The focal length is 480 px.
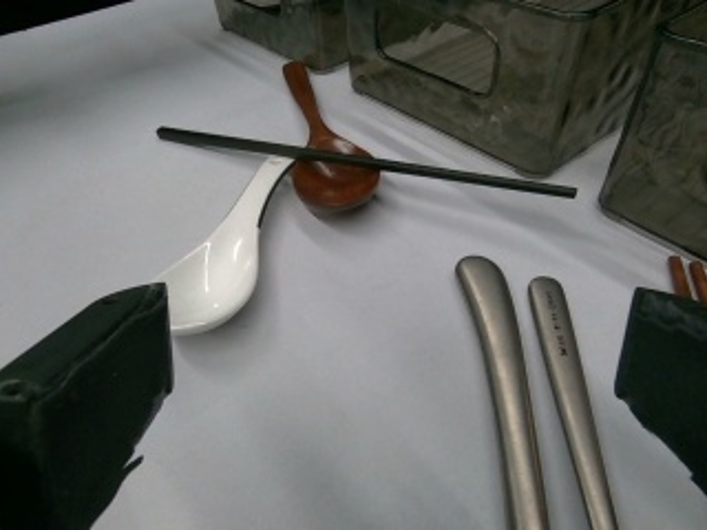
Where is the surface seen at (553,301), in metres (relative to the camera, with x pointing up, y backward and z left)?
(-0.014, -0.180, -0.074)

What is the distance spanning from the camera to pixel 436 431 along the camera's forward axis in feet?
0.50

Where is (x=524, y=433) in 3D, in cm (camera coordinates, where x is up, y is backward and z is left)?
(-5.1, -14.5, -5.1)

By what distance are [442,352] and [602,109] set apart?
151 millimetres

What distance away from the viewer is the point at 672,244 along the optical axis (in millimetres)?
196

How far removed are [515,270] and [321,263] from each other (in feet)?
0.26

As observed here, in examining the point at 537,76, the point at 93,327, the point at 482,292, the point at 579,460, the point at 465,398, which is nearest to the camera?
the point at 93,327

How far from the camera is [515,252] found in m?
0.20

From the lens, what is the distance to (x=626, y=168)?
0.20 metres

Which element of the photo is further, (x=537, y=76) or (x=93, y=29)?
(x=93, y=29)

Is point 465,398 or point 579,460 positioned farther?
point 465,398

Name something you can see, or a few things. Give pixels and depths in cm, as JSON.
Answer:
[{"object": "metal handles", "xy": [504, 367], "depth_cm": 16.1}]

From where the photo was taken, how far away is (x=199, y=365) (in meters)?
0.18

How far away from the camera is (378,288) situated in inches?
7.68

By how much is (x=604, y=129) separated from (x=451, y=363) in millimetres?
160

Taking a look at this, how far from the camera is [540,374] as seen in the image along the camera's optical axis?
16.3 centimetres

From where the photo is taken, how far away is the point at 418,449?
0.484 feet
